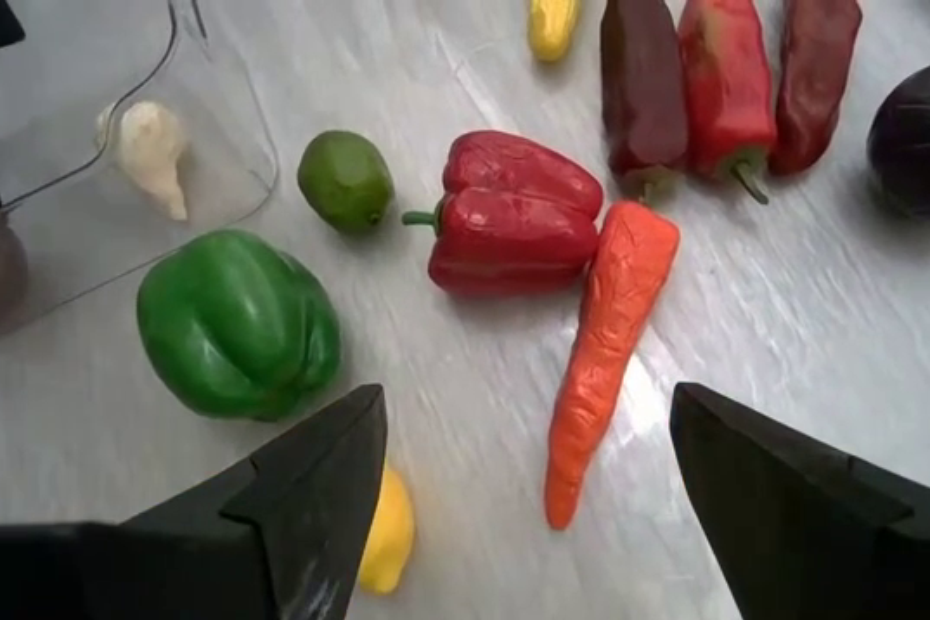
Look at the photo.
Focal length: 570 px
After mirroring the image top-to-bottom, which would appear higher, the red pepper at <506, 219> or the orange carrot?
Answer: The orange carrot.
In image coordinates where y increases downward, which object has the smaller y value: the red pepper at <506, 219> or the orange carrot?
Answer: The red pepper.
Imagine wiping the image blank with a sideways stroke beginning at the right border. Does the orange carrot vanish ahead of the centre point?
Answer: Yes.
